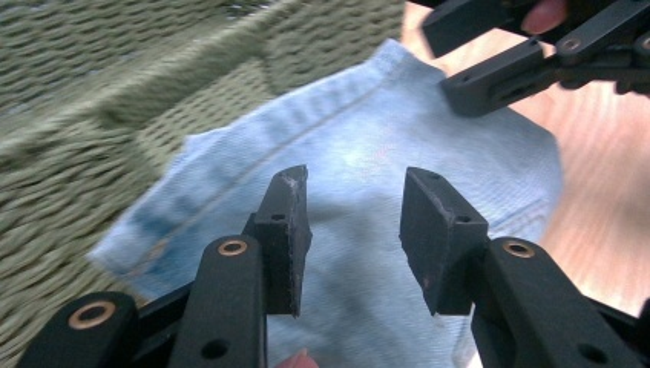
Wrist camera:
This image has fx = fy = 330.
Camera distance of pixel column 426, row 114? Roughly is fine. 185 mm
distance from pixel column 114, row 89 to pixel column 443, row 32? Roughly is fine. 157 mm
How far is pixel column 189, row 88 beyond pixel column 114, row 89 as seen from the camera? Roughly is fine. 23 mm
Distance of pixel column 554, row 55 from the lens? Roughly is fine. 125 mm
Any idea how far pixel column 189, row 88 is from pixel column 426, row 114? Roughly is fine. 124 mm
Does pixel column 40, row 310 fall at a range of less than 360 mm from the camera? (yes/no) Yes
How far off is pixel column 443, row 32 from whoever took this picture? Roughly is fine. 172 mm
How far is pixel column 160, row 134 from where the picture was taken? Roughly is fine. 157 mm
